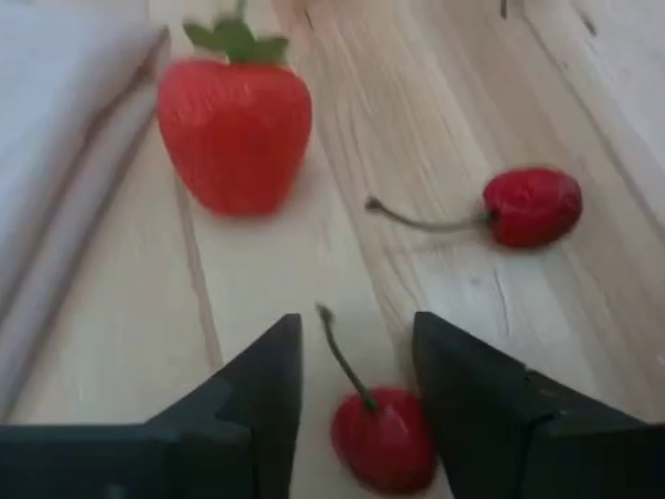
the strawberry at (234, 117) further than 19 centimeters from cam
No.
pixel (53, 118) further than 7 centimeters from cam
Yes.
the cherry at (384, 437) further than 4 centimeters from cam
Yes.
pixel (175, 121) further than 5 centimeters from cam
Yes.
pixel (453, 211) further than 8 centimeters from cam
Yes.
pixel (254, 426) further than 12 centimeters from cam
No.
